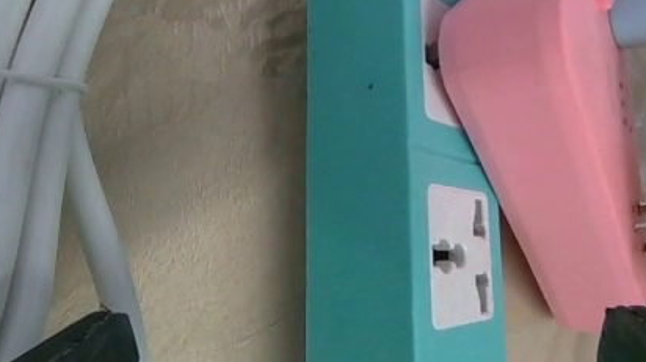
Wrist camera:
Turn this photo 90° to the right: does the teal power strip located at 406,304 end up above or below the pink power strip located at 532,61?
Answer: above
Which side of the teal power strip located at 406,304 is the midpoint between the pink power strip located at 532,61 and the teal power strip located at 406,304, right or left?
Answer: right
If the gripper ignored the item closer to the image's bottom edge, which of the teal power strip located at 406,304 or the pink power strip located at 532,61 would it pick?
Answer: the pink power strip
